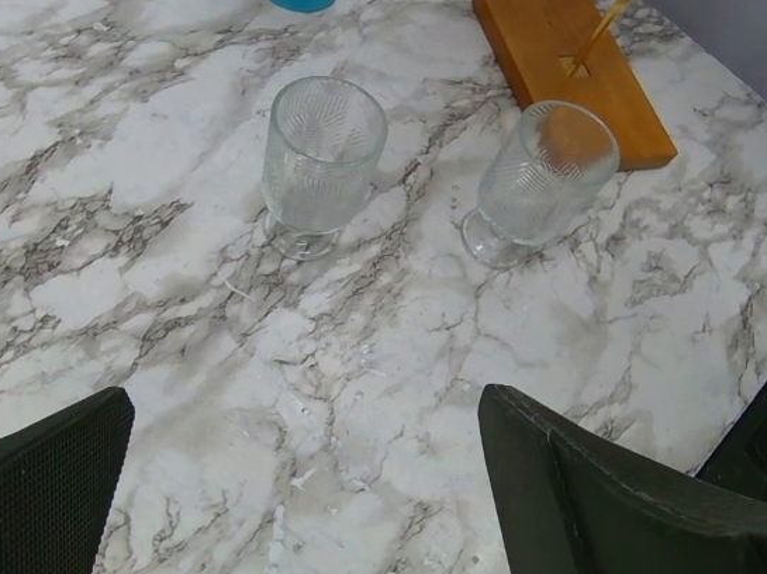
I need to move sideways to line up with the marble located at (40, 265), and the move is 184 millimetres to the left.
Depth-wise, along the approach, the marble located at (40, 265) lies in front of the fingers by 205 millimetres.
